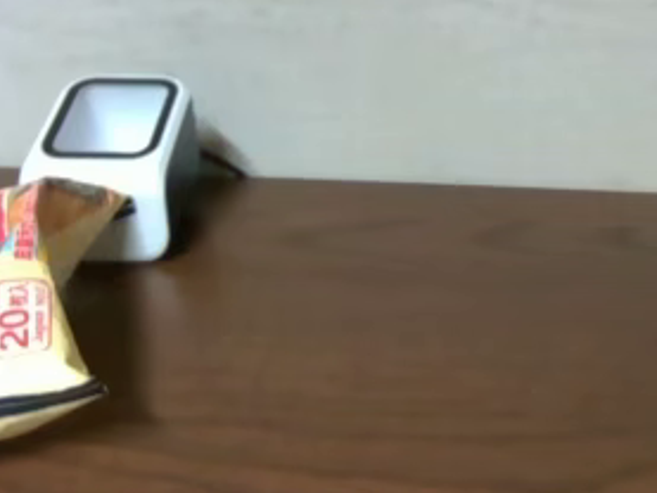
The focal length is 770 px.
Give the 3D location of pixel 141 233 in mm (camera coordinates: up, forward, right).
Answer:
(7, 510, -112)

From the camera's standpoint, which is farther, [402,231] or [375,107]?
[375,107]

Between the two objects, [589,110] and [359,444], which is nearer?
[359,444]

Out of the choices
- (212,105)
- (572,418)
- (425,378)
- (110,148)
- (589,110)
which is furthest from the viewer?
(212,105)

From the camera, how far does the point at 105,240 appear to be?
1.688 ft

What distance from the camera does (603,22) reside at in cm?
53.5

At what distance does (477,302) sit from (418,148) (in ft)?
0.625

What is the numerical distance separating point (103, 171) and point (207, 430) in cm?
20.2

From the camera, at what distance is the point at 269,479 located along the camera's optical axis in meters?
0.337

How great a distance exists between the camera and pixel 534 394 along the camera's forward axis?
370mm

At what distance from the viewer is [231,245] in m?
0.539

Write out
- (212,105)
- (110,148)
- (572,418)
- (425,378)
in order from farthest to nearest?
(212,105) → (110,148) → (425,378) → (572,418)

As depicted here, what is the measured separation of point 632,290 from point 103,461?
30.6cm

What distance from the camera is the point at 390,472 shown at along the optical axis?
33.2 centimetres

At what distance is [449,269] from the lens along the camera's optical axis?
0.488 meters

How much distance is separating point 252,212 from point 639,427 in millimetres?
333

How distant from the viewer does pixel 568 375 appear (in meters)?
0.381

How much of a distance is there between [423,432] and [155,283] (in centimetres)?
21.6

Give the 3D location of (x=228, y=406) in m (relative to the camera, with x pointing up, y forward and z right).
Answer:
(-0.078, 0.384, -0.046)

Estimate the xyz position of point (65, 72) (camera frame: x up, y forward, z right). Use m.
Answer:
(0.129, 0.637, -0.191)

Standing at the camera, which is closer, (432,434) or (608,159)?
(432,434)

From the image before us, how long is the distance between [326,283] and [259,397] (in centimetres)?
11.3

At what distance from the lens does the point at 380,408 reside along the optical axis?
0.372m
